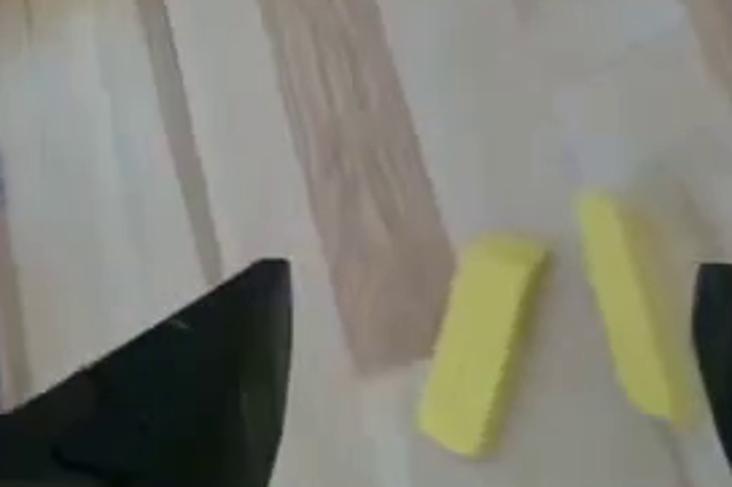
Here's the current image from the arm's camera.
**Question:** What's the real length of the pale yellow rectangular eraser-like block located at 493,291, longest dimension? Use a full sentence.
**Answer:** The longest measurement of the pale yellow rectangular eraser-like block located at 493,291 is around 2.3 inches.

